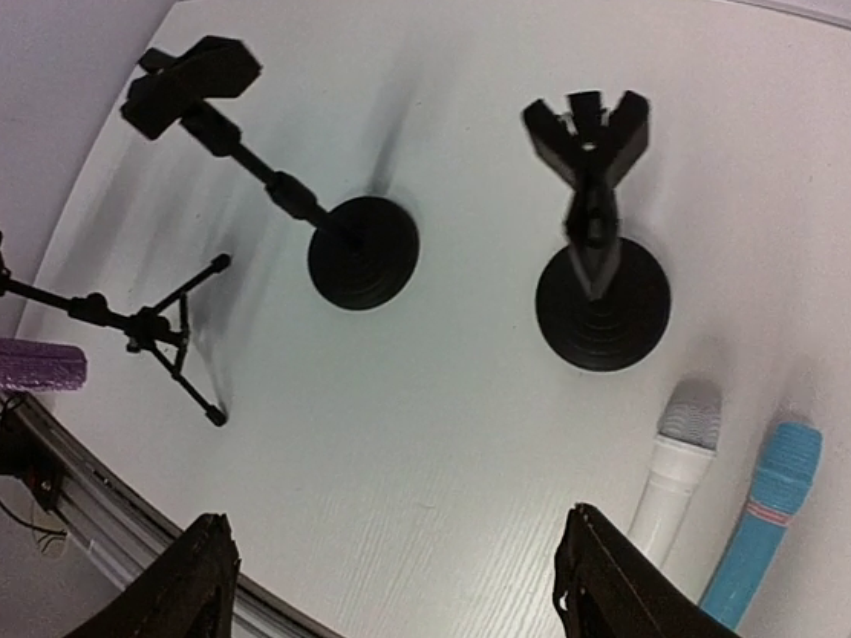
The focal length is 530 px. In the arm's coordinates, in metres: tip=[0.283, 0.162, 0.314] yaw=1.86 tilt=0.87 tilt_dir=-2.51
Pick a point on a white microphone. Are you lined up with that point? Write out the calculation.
White microphone: pixel (677, 465)
Going straight down, the gripper lands at: (552, 469)
Offset right in the image ≈ 0.093 m
Offset up in the image ≈ -0.005 m
Image right, in the arm's axes = (cos(yaw), sin(yaw)) = (cos(1.86), sin(1.86)) = (-0.285, 0.958)
Image up, in the arm's axes = (-sin(yaw), cos(yaw)) = (-0.958, -0.285)
Move = offset right × image right + offset up × image up = 0.093 × (-0.285, 0.958) + (-0.005) × (-0.958, -0.285) = (-0.022, 0.091) m
Goal = tip + move = (0.283, 0.162) + (-0.022, 0.091) = (0.261, 0.253) m
Length of the move = √((-0.022)² + 0.091²) = 0.094 m
Lined up (within 0.02 m)? 0.094 ≥ 0.02, so no
